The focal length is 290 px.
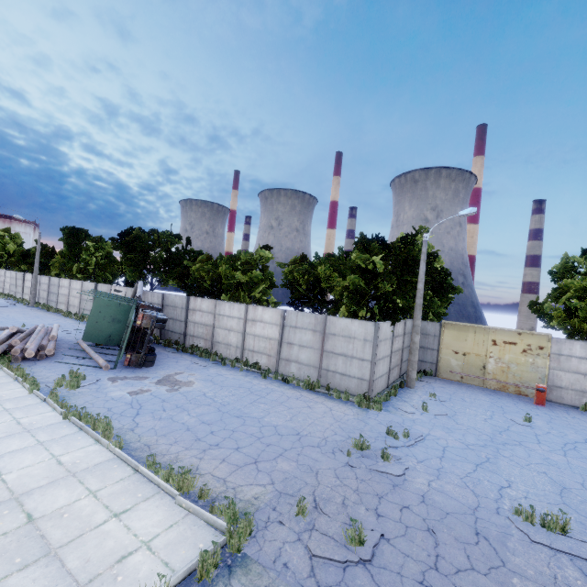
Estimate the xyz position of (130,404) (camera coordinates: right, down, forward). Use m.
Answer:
(-6.03, 4.13, 10.88)

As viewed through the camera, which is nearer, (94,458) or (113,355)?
(94,458)

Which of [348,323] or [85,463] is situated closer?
[85,463]

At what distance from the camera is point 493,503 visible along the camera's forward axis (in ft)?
24.2

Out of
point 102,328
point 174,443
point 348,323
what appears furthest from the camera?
point 102,328

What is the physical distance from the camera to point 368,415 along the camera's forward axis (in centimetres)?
1216

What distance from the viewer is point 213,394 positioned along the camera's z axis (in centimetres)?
1273

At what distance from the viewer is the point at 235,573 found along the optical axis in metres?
4.87

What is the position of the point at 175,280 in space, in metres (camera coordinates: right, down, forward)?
(-12.35, -1.39, 30.77)

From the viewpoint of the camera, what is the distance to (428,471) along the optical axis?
848 centimetres

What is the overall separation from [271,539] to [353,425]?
20.2 feet

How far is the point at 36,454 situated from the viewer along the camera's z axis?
24.4 ft

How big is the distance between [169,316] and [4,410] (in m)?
13.2

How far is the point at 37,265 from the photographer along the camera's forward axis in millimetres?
34719

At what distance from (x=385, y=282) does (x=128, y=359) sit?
1434 cm

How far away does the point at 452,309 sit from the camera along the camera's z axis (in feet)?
250

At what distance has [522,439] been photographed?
11.4m

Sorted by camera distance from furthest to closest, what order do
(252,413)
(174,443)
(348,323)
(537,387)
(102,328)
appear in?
(102,328) > (537,387) > (348,323) > (252,413) > (174,443)

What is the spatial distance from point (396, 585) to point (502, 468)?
631 cm

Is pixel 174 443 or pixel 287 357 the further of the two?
pixel 287 357

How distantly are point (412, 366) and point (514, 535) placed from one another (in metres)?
10.8

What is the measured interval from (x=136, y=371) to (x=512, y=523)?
1526 centimetres

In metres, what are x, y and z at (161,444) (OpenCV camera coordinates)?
(-3.80, 4.36, 8.48)
